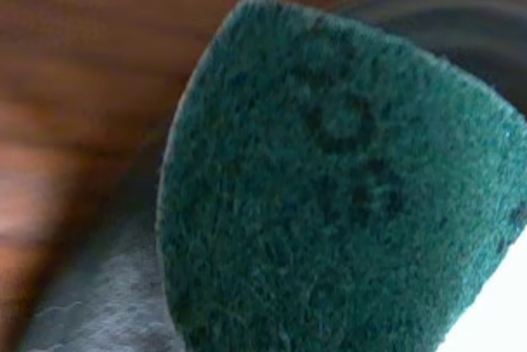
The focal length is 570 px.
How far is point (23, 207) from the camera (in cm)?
14.6
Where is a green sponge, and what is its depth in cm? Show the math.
Position in the image: (359, 176)
Edge pixels: (164, 180), (441, 341)
Apparent size = sqrt((441 - 164)^2 + (341 - 180)^2) = 320 px
Actual size: about 4.6 cm
Distance from the camera = focal length * actual size / apparent size = 570 * 4.6 / 320 = 8.2 cm
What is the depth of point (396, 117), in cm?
7.8
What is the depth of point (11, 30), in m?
0.136
